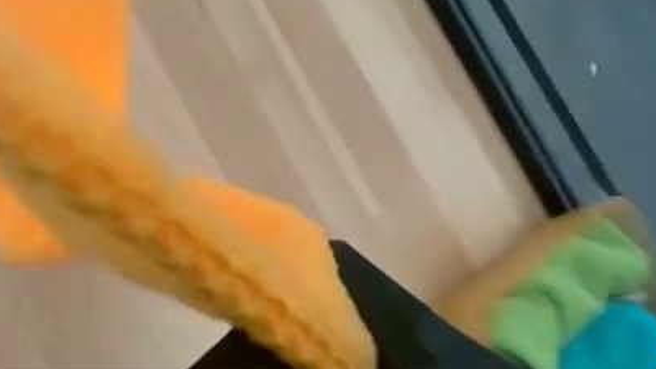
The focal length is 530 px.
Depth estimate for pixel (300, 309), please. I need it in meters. 0.073 meters.
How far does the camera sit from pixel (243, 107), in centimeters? 36.4 centimeters.
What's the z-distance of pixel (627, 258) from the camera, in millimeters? 429 millimeters.
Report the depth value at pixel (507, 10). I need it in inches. 70.5 inches.
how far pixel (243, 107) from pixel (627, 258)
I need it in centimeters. 31.3 centimeters.
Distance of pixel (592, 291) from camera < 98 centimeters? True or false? True.
